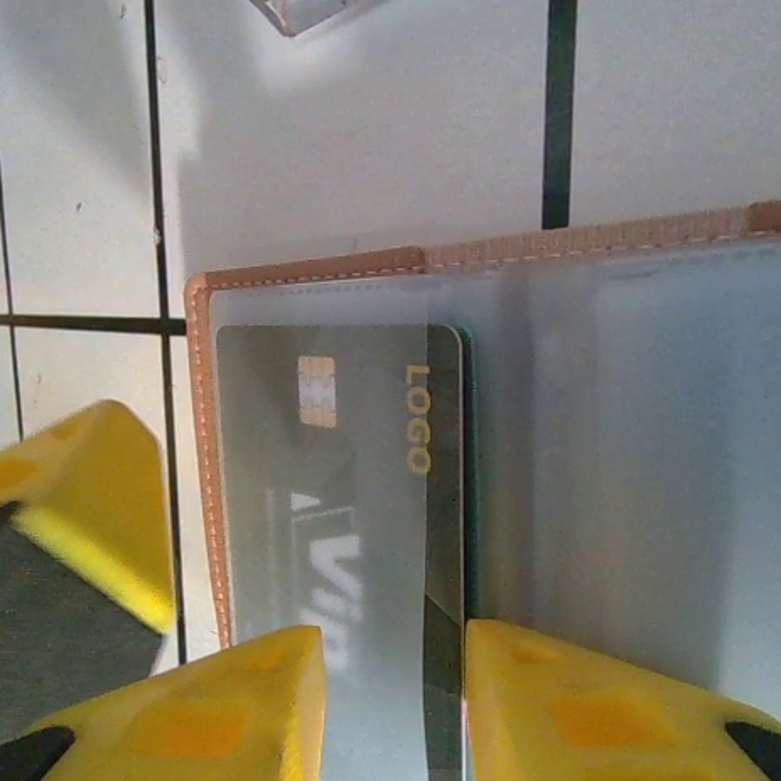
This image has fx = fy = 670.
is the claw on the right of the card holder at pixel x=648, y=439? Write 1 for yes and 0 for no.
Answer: 0
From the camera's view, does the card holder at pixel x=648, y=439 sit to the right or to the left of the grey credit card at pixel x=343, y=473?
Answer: right
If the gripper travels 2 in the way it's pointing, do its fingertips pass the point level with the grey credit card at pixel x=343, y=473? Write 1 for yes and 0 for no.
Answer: 1
